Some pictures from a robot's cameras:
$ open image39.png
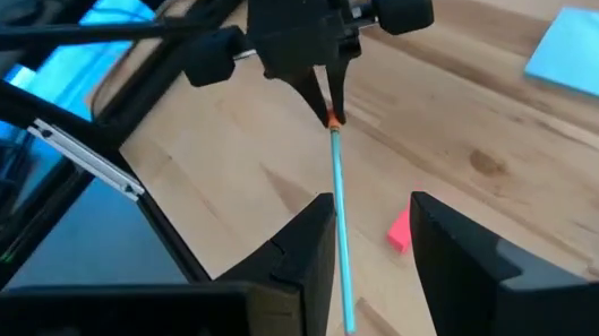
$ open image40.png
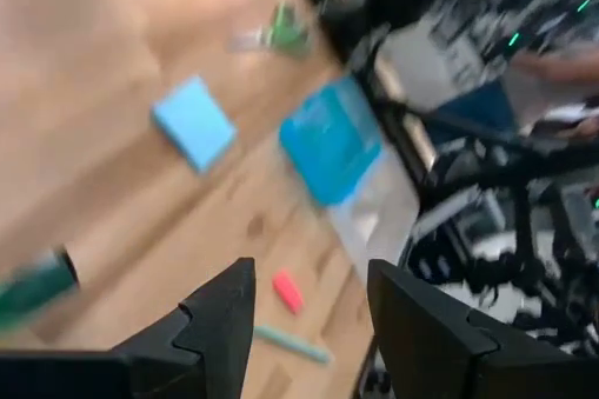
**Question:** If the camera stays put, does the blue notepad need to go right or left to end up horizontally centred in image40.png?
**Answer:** right

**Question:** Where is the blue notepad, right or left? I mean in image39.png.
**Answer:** right

